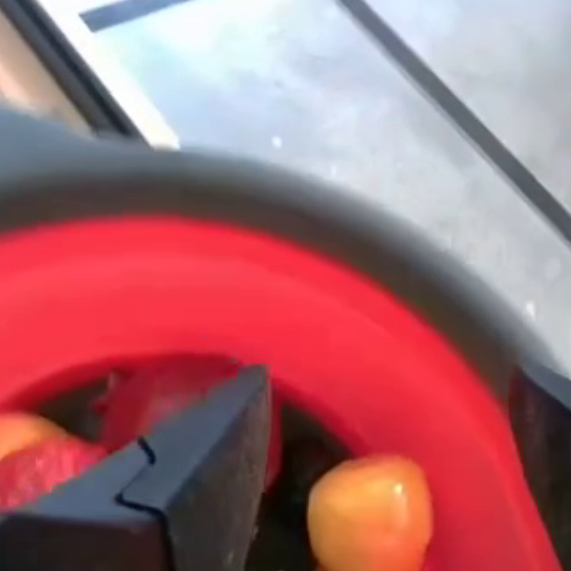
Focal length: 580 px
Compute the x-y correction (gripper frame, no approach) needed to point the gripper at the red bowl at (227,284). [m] Shift it 0.041 metres left and 0.006 metres up.
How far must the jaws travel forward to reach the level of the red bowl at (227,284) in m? Still 0.047 metres.
